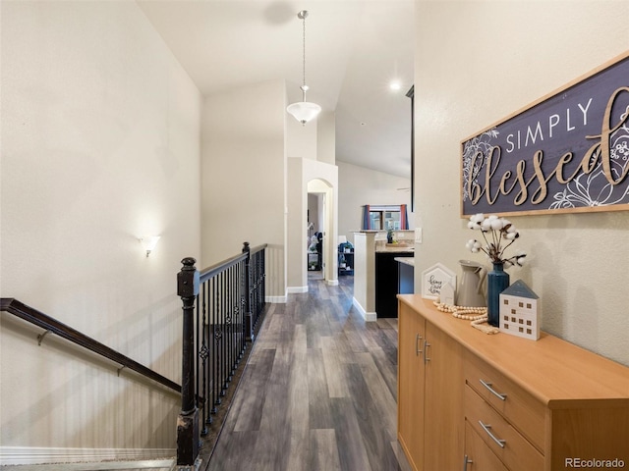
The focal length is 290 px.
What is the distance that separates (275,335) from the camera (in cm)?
371

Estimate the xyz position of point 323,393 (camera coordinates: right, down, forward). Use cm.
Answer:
(8, 128, 237)

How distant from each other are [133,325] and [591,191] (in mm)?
3505

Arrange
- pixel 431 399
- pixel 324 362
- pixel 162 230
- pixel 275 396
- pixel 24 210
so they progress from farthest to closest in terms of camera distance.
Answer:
pixel 162 230 → pixel 324 362 → pixel 275 396 → pixel 24 210 → pixel 431 399

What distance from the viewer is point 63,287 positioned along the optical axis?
6.73ft

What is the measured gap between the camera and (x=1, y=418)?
1618 mm

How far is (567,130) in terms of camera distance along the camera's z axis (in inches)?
40.0

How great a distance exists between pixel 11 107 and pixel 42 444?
2043 mm

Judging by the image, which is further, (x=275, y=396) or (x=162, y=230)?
(x=162, y=230)

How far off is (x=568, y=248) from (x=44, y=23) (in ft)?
10.2

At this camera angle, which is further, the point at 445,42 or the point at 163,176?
the point at 163,176

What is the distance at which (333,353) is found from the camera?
3137 millimetres

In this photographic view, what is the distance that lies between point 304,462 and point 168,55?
15.0ft

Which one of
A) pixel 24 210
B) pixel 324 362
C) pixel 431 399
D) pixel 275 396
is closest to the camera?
pixel 431 399

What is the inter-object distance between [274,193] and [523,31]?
4253 mm

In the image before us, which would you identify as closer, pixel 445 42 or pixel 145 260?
pixel 445 42

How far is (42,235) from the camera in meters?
1.89

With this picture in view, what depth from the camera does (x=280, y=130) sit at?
17.1ft

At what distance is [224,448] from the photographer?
5.79ft

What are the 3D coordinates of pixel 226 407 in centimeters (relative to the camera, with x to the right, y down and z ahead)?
(-63, 124, 212)

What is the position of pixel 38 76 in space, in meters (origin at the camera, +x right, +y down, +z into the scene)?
(-1.74, -1.01, 1.86)

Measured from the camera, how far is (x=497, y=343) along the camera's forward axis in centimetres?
102

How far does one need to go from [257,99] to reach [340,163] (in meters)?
6.02
